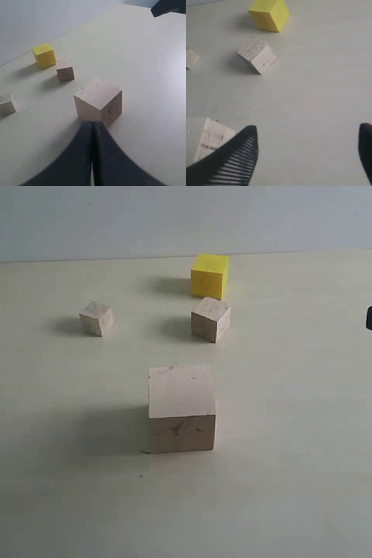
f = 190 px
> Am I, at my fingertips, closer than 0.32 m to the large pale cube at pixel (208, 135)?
Yes.
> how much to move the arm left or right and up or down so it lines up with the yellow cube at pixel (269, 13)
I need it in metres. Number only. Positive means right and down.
[-0.075, -0.072]
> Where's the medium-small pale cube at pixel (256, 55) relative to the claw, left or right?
left
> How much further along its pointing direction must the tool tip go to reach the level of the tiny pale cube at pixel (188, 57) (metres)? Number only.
0.355
